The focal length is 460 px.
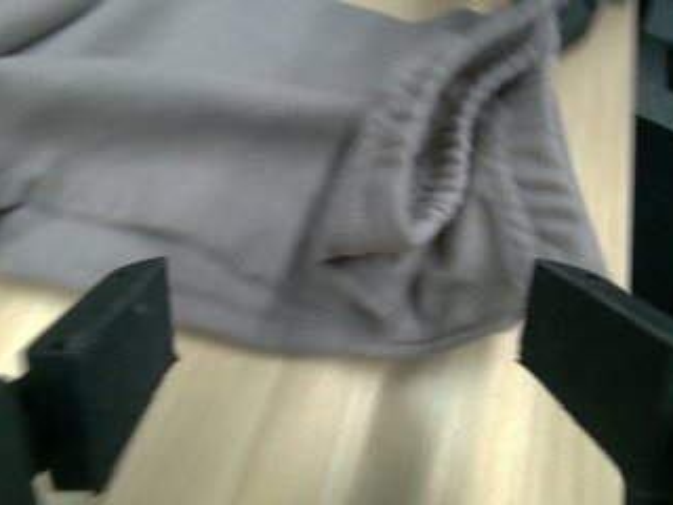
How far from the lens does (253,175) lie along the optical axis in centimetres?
17.3

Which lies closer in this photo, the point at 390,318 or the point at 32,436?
the point at 32,436

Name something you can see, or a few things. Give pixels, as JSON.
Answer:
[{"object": "gathered band", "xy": [449, 158]}]

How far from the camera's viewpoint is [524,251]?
0.134m

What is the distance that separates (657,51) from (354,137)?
1603mm

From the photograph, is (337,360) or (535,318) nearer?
(535,318)

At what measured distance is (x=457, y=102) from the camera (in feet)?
0.523

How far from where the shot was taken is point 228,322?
147mm

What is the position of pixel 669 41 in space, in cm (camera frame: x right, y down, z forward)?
(95.0, -60.5, 136.2)

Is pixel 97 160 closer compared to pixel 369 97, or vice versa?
pixel 97 160

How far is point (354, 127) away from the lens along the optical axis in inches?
6.96

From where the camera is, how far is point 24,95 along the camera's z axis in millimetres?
152

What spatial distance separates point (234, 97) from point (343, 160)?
48 millimetres

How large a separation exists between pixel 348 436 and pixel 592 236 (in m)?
0.090

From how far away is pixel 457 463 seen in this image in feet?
0.447

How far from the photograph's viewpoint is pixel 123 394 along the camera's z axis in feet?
0.238

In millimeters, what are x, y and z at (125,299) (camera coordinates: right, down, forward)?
(-36, 8, 75)
